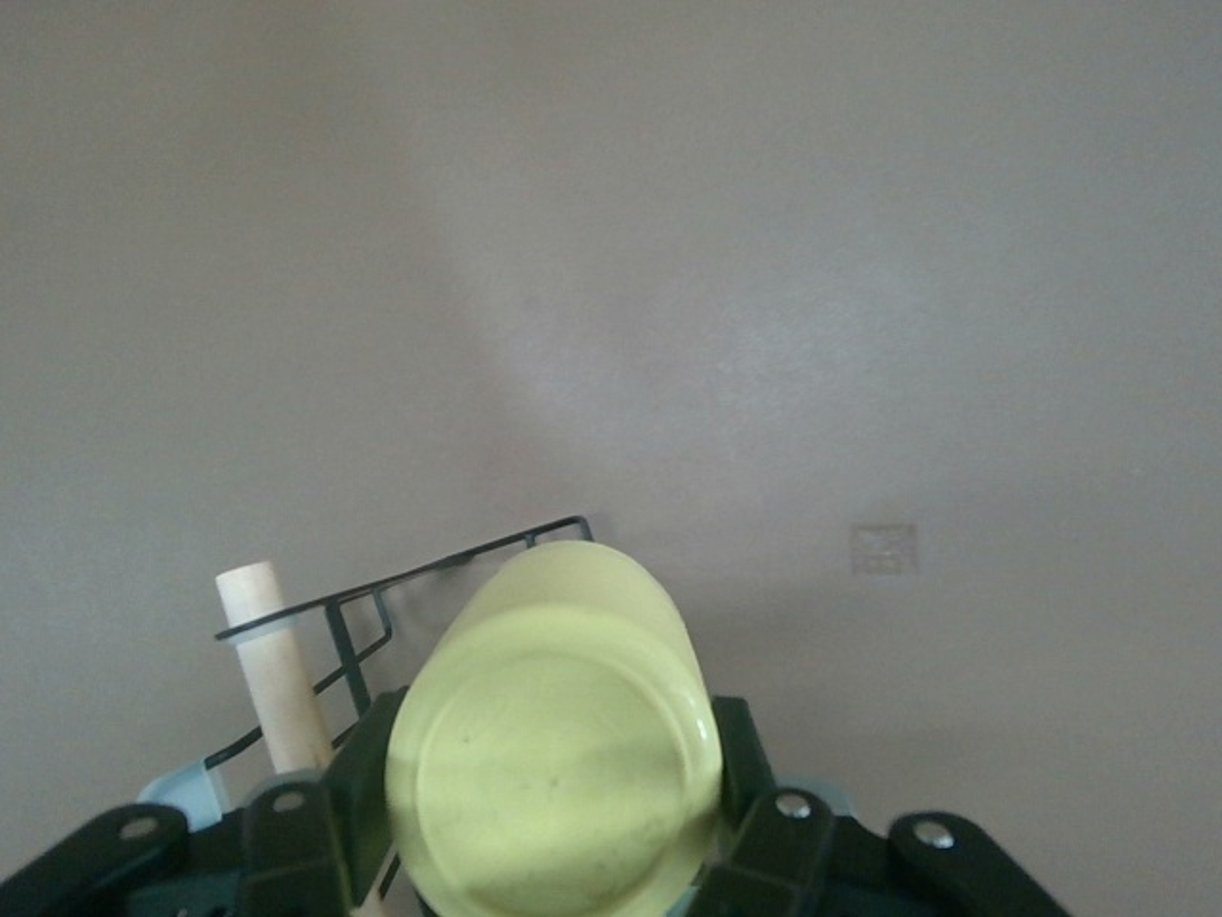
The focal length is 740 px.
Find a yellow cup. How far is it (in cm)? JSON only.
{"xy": [554, 755], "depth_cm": 13.2}
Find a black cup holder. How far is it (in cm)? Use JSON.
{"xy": [411, 583], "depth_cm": 35.7}
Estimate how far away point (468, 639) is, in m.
0.14
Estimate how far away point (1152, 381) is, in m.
0.33
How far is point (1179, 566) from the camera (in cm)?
32.3
